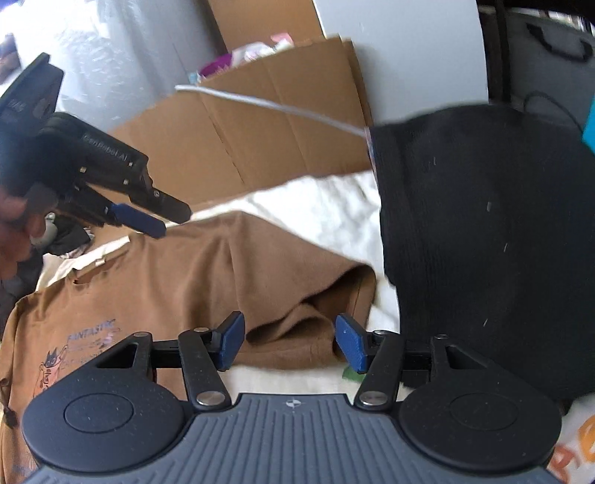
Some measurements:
(1) Give the depth of the white panel at (402, 56) relative to the camera. Roughly is fine.
Solution: approximately 11 inches
(2) What's the range from the camera to point (93, 82)? Roughly is fine.
Solution: approximately 16 inches
(3) How far away does the folded black garment at (483, 242) sit from the point where this was shot? Roughly is fine.
Solution: approximately 6 inches
